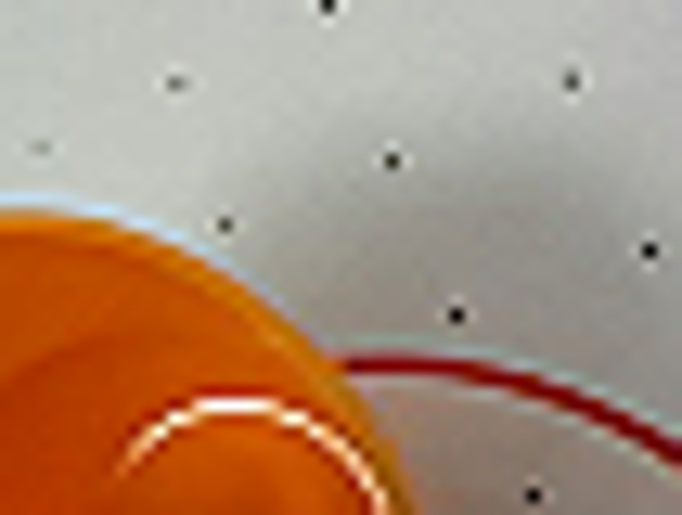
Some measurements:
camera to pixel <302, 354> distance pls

Roughly 4.1 inches

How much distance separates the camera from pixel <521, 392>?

Roughly 6.6 inches

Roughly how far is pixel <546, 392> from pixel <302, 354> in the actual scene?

Roughly 2.7 inches

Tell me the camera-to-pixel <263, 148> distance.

Roughly 7.1 inches

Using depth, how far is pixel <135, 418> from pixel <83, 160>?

Roughly 1.8 inches

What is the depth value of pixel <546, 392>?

Roughly 6.5 inches

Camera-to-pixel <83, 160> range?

Roughly 7.4 inches

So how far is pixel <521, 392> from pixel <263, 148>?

Roughly 2.0 inches

